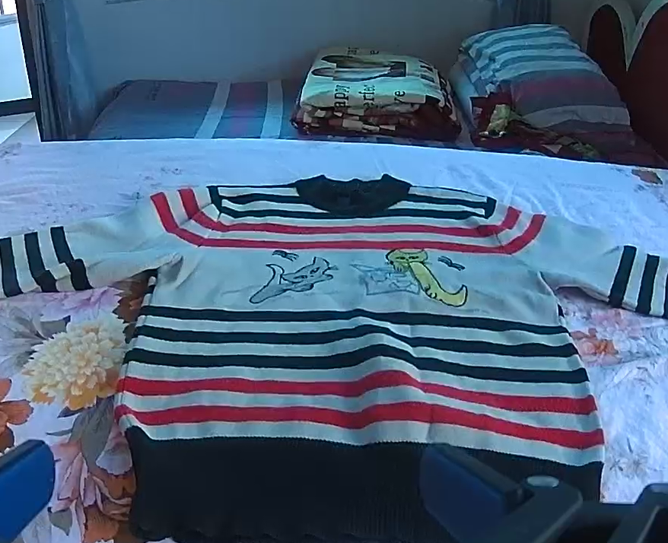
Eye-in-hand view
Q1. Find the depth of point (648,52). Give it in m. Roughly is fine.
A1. 1.70 metres

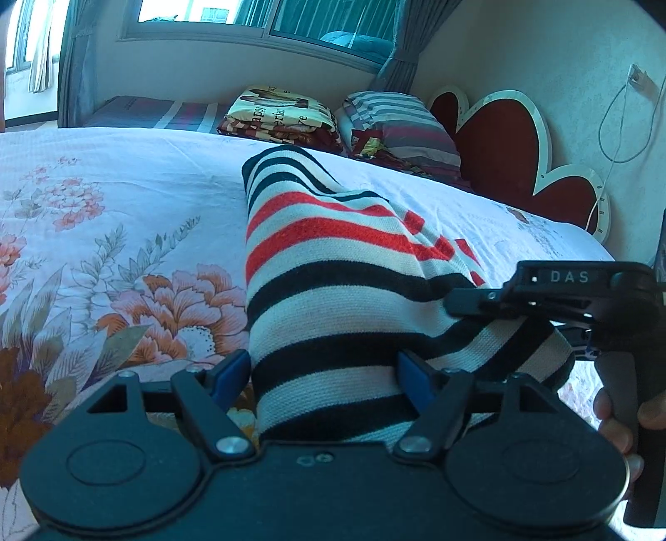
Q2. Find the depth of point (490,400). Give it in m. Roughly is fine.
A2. 0.09 metres

